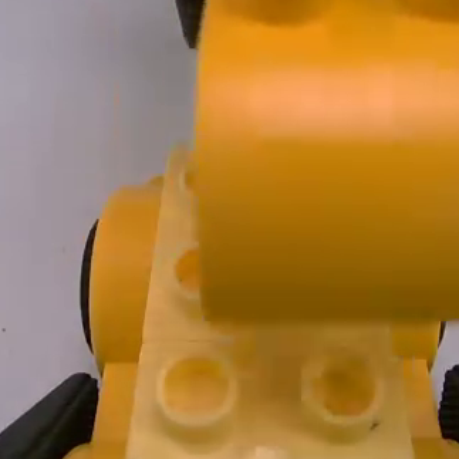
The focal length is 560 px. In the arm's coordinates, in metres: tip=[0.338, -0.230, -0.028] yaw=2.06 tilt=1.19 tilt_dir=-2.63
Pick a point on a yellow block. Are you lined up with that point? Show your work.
Yellow block: at (384, 169)
Spot straight below the gripper: (270, 402)
Error right in the image ≈ 0.012 m
Error up in the image ≈ -0.005 m, after correcting for the viewing angle (in raw pixels, the point is above the landing spot)
Image right, in the arm's axes = (cos(yaw), sin(yaw)) = (cos(2.06), sin(2.06)) = (-0.470, 0.883)
Image up, in the arm's axes = (-sin(yaw), cos(yaw)) = (-0.883, -0.470)
Move = error right * image right + error up * image up = 0.012 * (-0.470, 0.883) + (-0.005) * (-0.883, -0.470) = (-0.001, 0.013) m
Goal = tip + move = (0.338, -0.230) + (-0.001, 0.013) = (0.337, -0.217) m
Distance to move = sqrt((-0.001)^2 + 0.013^2) = 0.013 m
Lined up (within 0.02 m)? 0.013 < 0.02, so yes
